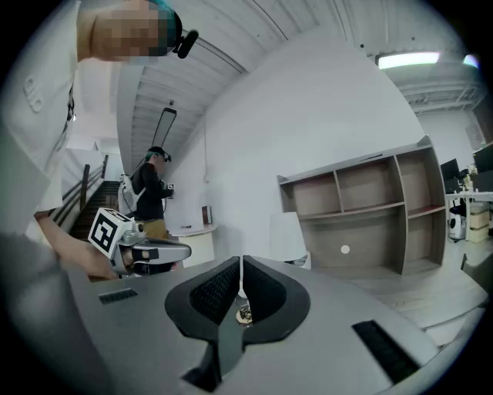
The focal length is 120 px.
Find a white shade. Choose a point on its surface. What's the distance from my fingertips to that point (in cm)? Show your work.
Where the fingertips would meet: at (237, 251), depth ≈ 10.7 cm
White shade: at (286, 243), depth ≈ 41.0 cm
Forward = object depth − fingertip depth = 41.0 − 10.7 = 30.3 cm
Right of the fingertips ≈ 16.6 cm
Down from the fingertips ≈ 12.2 cm
Total distance = √(forward² + right² + down²) = √(30.3² + 16.6² + 12.2²) = 36.6 cm
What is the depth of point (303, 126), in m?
0.708
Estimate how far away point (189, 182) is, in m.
1.955
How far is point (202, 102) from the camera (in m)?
1.605
